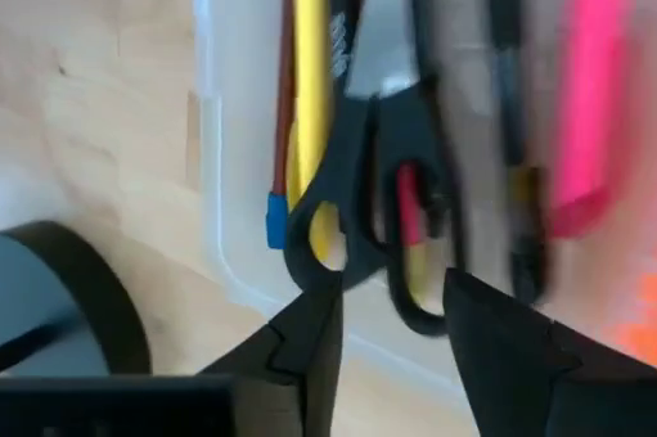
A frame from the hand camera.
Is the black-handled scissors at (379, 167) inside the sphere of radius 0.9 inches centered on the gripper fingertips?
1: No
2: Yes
1: No
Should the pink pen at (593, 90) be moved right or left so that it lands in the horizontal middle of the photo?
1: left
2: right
1: left
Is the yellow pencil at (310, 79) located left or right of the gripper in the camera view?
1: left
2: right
1: left
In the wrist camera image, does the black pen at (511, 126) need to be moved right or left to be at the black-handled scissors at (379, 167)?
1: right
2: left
2: left
